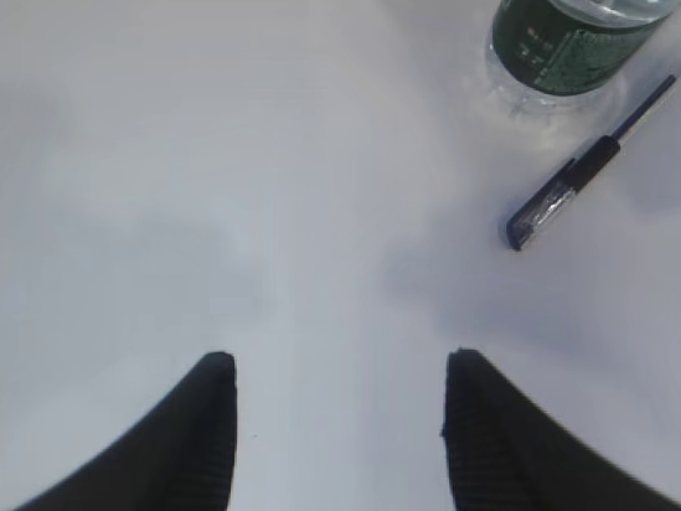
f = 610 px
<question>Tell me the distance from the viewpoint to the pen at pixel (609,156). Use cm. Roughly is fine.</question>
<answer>28 cm</answer>
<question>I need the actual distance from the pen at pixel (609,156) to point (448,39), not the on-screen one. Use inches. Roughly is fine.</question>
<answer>4 in</answer>
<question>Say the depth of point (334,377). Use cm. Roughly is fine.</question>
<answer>28 cm</answer>
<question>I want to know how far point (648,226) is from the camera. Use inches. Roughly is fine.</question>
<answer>11 in</answer>
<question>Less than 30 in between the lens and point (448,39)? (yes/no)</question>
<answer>Yes</answer>
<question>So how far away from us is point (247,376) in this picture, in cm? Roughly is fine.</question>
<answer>28 cm</answer>
